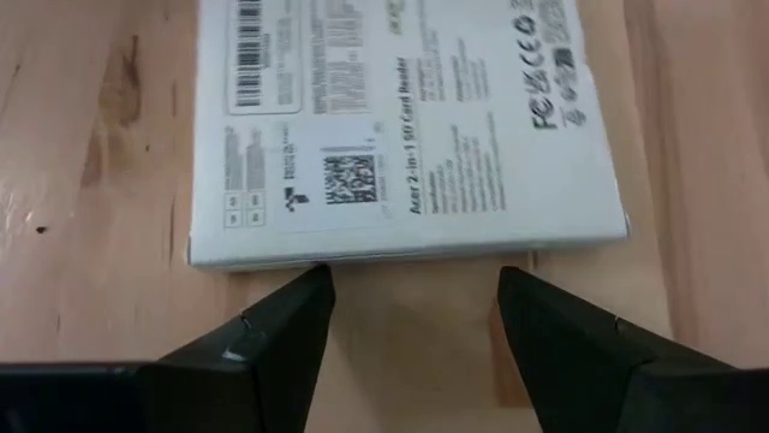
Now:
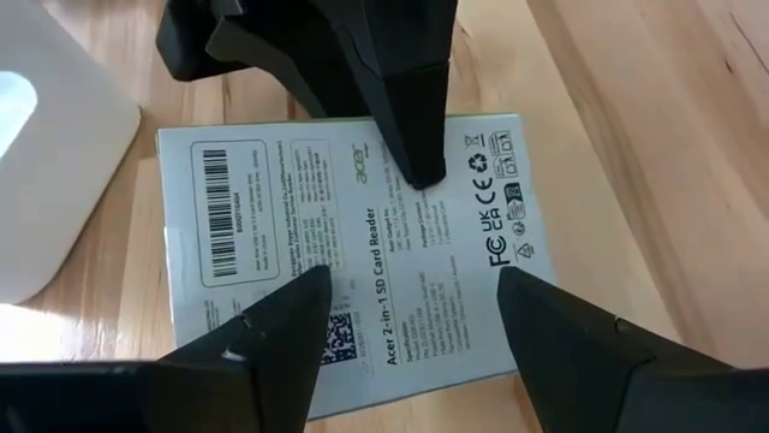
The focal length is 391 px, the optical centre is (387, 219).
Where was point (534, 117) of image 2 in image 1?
[588, 14]
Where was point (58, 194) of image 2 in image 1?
out of view
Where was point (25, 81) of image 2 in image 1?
out of view
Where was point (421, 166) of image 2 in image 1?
moved
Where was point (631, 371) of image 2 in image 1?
on the gripper
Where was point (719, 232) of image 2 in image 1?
[742, 196]
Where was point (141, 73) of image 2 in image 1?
out of view
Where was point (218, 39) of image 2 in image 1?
out of view
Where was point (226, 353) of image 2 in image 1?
on the gripper
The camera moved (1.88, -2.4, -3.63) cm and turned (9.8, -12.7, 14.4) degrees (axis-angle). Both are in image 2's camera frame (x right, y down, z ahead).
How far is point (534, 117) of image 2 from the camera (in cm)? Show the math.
Same point in image 1: (588, 14)
Lens distortion: small
Without the rotation = (588, 14) rotated by (-9.8, 12.7, -14.4) degrees = (632, 17)
Shift in y = 17 - 117 = -100 px
Pixels from centre = 17 - 219 = -202 px
Depth = (focal length × move down - pixels from centre × move ahead) / shift = (391 × (-2.4) - (-202) × (-3.63)) / (-100) = (-938.4 - 733.26) / (-100) = -1671.66 / (-100) = 16.7 cm
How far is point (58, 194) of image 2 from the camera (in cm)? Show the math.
Same point in image 1: out of view, so can't triangulate
Estimated depth ≈ 17.5 cm
